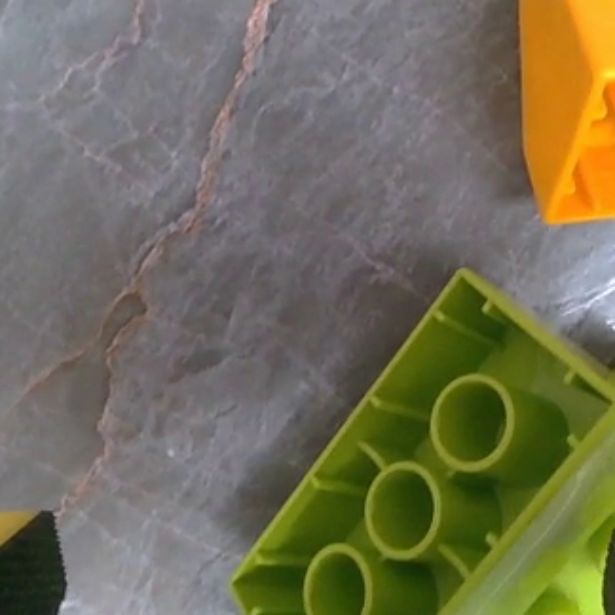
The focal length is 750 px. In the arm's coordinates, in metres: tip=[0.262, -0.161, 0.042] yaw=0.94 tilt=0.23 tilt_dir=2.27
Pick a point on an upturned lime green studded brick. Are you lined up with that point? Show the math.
Upturned lime green studded brick: at (410, 519)
Going straight down, the gripper lands at: (328, 468)
Error right in the image ≈ 0.012 m
Error up in the image ≈ -0.004 m
Image right, in the arm's axes = (cos(yaw), sin(yaw)) = (cos(0.94), sin(0.94)) = (0.590, 0.808)
Image up, in the arm's axes = (-sin(yaw), cos(yaw)) = (-0.808, 0.590)
Move = error right × image right + error up × image up = 0.012 × (0.590, 0.808) + (-0.004) × (-0.808, 0.590) = (0.010, 0.007) m
Target = tip + move = (0.262, -0.161) + (0.010, 0.007) = (0.272, -0.154) m
Distance to move = √(0.010² + 0.007²) = 0.012 m
Lined up (within 0.02 m)? 0.012 < 0.02, so yes
